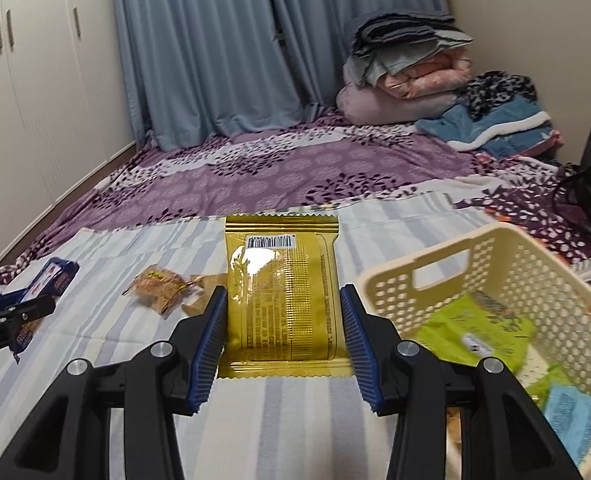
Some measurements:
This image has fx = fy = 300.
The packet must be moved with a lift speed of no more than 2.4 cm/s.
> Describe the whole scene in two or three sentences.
A gripper with blue pads holds up a yellow packet over a bed covered with a striped sheet and a purple patterned cover. Other wrapped items lie on the bed, and a cream basket with green and blue packets sits on the right. Behind are blue-grey curtains, white cabinet doors and a pile of folded fabrics.
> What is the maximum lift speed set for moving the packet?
The maximum lift speed is 2.4 cm/s.
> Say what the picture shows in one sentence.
A black and blue gripper holds a yellow packet above a bed, with a cream plastic basket of packets on the right.
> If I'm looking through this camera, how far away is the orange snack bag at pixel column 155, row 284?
39.6 cm
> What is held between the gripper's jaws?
A yellow packet with a barcode
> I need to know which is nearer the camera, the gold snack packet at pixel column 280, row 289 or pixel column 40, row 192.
The gold snack packet at pixel column 280, row 289
